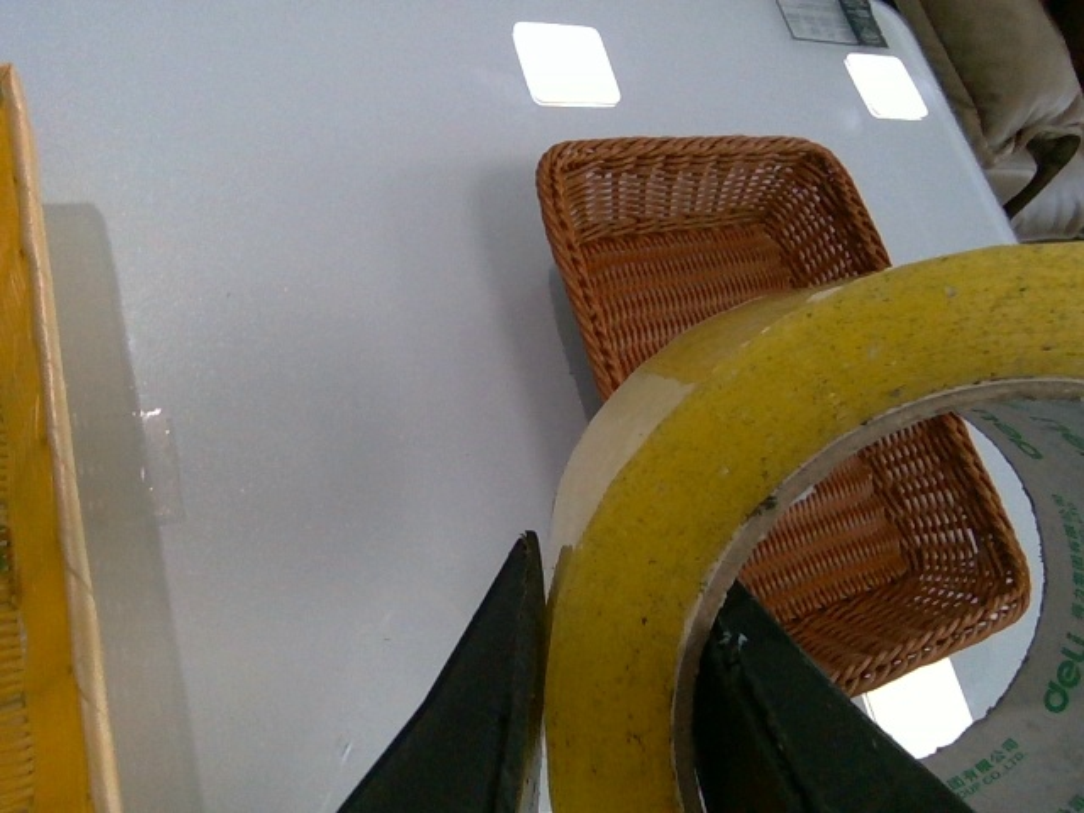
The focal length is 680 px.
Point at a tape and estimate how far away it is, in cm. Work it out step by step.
Location: (773, 390)
Edges: (545, 722), (982, 249)
Apparent size = √((982 - 545)² + (722 - 249)²) = 644 px
Actual size ≈ 7.2 cm
Depth = focal length · actual size / apparent size = 680 · 7.2 / 644 = 7.6 cm
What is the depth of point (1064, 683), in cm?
11.6
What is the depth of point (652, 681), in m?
0.07
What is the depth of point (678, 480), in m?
0.07
